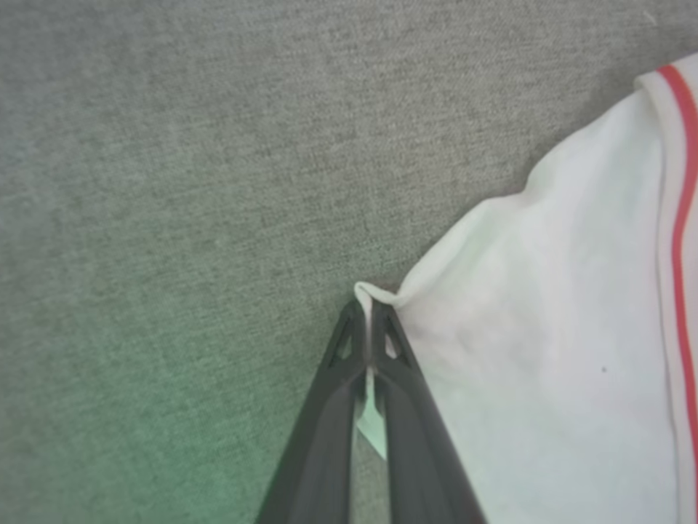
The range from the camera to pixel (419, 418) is 62mm.
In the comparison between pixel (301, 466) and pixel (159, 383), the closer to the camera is pixel (301, 466).
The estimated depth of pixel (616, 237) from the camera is 99mm.
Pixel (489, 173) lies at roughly 90mm from the camera.
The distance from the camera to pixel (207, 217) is 87mm.
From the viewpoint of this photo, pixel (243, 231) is 88mm away.
